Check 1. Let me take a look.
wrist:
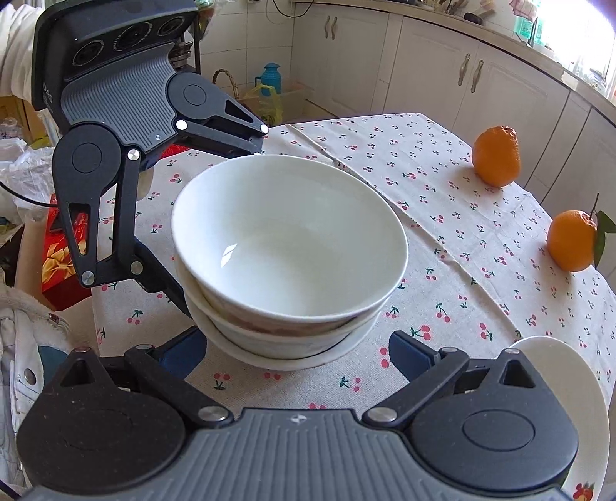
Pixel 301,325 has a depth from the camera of 0.093 metres.
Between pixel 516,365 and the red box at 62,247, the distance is 0.594 metres.
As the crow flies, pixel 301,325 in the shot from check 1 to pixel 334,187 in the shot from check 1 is 0.088 metres.
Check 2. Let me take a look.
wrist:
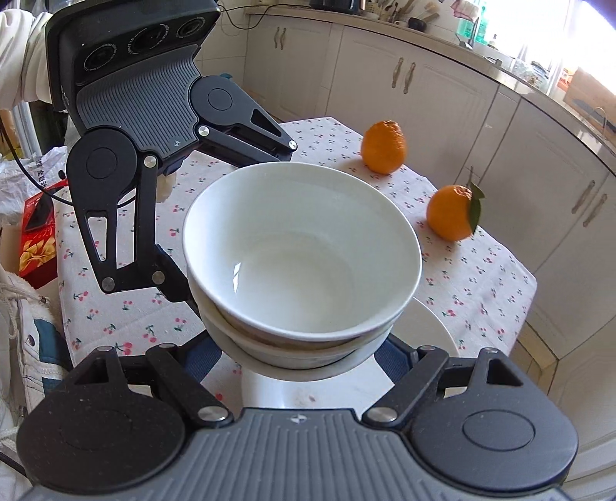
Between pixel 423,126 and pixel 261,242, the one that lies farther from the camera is pixel 423,126.
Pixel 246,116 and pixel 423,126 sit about 1.055 metres from each other.
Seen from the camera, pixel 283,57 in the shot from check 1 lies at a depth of 1.534 metres.
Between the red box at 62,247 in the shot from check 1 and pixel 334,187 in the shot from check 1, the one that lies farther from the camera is the red box at 62,247 in the shot from check 1.
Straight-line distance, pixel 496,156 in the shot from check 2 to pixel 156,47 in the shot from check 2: 1.058 metres.
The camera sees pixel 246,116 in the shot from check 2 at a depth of 0.171 metres.
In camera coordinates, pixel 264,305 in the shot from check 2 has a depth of 0.137 metres.
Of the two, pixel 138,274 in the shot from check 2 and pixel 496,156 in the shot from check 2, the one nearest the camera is pixel 138,274 in the shot from check 2.
